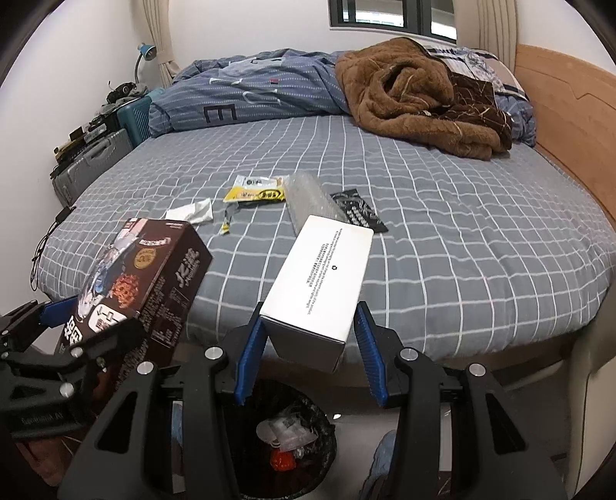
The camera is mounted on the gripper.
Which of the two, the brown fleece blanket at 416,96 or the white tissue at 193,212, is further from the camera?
The brown fleece blanket.
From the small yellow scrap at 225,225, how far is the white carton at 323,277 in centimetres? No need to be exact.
About 28 centimeters.
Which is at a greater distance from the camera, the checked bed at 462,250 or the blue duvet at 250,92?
The blue duvet.
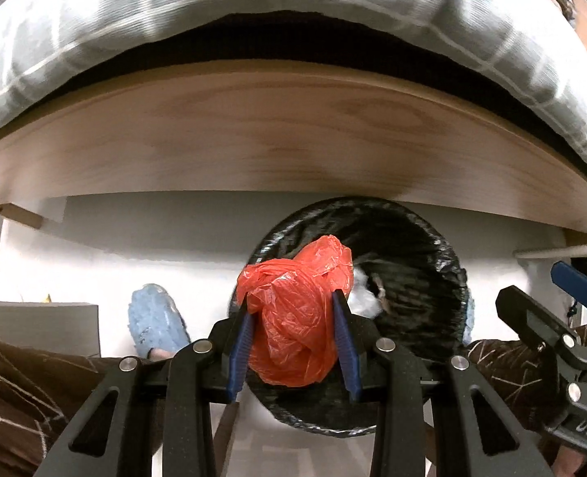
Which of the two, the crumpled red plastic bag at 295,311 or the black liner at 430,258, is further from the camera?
The black liner.
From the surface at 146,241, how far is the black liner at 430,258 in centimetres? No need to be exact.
About 54 centimeters.
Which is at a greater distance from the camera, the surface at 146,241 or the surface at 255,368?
The surface at 146,241.
